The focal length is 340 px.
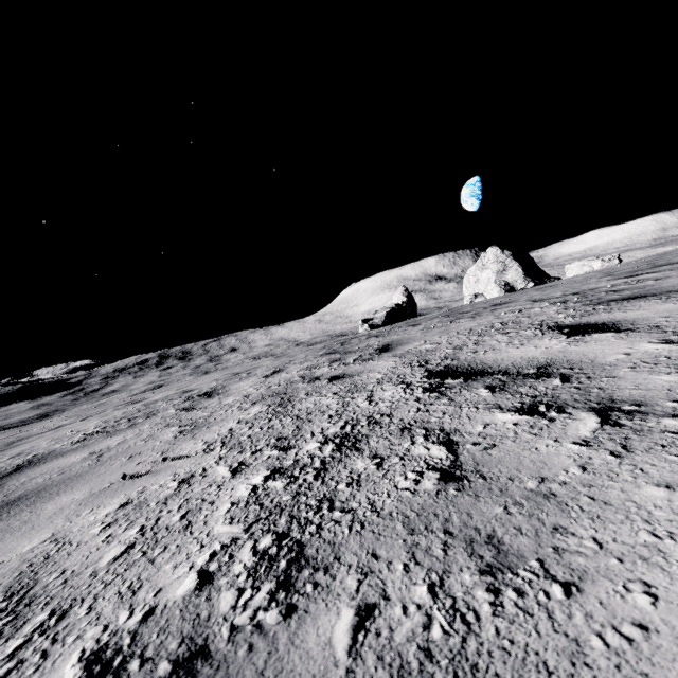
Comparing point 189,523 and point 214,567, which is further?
point 189,523

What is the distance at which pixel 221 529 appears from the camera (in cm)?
111

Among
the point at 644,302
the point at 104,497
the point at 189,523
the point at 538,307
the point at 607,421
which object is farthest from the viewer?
the point at 538,307

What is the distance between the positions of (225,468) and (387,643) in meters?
1.27

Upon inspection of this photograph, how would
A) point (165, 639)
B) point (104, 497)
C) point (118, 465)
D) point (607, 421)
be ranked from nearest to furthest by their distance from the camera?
1. point (165, 639)
2. point (607, 421)
3. point (104, 497)
4. point (118, 465)

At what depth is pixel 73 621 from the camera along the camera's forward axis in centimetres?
87

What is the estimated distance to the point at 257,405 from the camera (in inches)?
121

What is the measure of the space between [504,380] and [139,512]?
1.82m

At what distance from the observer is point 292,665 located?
0.59 m

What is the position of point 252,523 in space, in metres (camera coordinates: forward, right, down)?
(1.09, -0.28, 0.59)

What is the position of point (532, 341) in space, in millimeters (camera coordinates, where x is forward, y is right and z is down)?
(2455, 1400, 19)

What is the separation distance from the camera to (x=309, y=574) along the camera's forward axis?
0.79m

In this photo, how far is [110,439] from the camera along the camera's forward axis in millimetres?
3465

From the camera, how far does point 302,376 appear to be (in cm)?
408

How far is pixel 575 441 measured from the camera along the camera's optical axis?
1.02 metres

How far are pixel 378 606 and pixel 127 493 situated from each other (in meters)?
1.60

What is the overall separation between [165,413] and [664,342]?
463 cm

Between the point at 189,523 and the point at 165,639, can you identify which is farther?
the point at 189,523

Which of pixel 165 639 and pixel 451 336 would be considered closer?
pixel 165 639

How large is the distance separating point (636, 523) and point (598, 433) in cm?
41

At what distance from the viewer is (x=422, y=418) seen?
1569mm

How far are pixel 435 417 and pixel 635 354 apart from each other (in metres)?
1.01

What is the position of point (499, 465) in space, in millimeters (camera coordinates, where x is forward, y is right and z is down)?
(1012, 479, 378)
